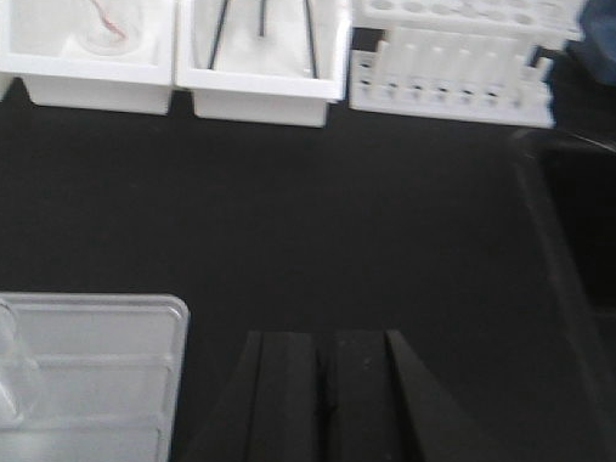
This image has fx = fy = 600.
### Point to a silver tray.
<117, 432>

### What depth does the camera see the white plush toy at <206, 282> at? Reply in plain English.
I don't see any white plush toy in this image.

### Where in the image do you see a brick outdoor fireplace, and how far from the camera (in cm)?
I can't tell, because I don't see any brick outdoor fireplace.

